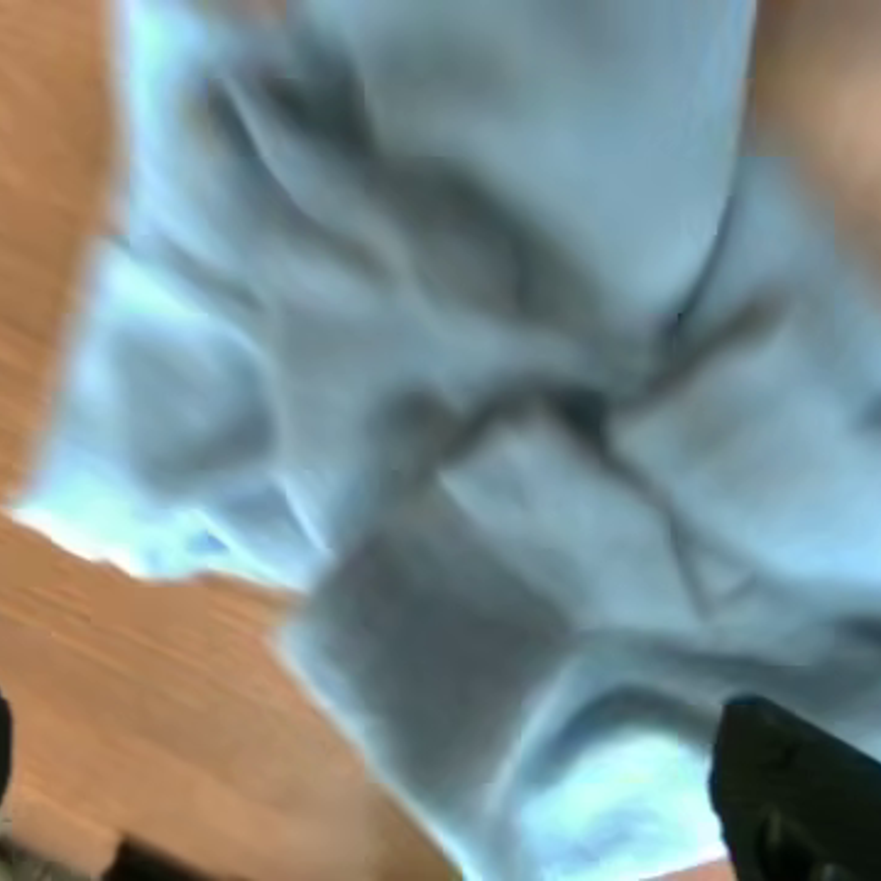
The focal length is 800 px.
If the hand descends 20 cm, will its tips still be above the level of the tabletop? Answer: no
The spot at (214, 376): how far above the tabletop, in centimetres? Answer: 2.6
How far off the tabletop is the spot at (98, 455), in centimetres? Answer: 3.8
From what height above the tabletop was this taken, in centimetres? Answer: 15.3
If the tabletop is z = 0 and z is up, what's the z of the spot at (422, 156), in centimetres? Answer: 1.6
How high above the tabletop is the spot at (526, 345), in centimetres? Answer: 1.5
